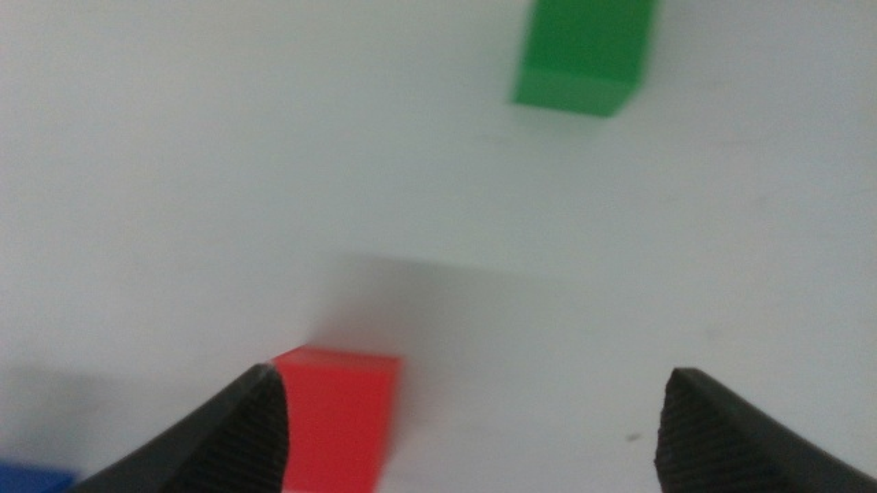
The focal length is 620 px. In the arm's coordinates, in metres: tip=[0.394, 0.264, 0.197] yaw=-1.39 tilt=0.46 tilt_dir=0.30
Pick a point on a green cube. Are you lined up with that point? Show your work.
Green cube: at (580, 76)
Going straight down, the gripper lands at: (474, 349)
Error right in the image ≈ 0.042 m
Error up in the image ≈ 0.112 m
Image right, in the arm's axes = (cos(yaw), sin(yaw)) = (cos(-1.39), sin(-1.39)) = (0.180, -0.984)
Image up, in the arm's axes = (-sin(yaw), cos(yaw)) = (0.984, 0.180)
Move = error right × image right + error up × image up = 0.042 × (0.180, -0.984) + 0.112 × (0.984, 0.180) = (0.118, -0.021) m
Target = tip + move = (0.394, 0.264) + (0.118, -0.021) = (0.512, 0.243) m
Distance to move = √(0.118² + (-0.021)²) = 0.120 m
Lined up (within 0.02 m)? 0.120 ≥ 0.02, so no
